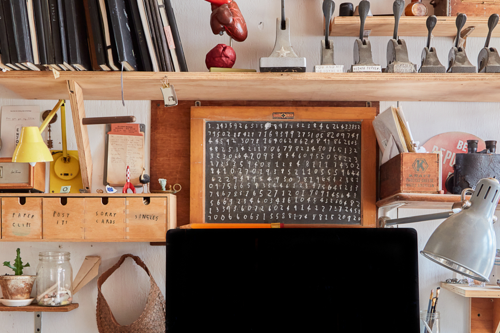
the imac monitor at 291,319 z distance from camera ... 1.91 meters
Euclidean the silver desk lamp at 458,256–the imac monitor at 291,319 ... 0.45 meters
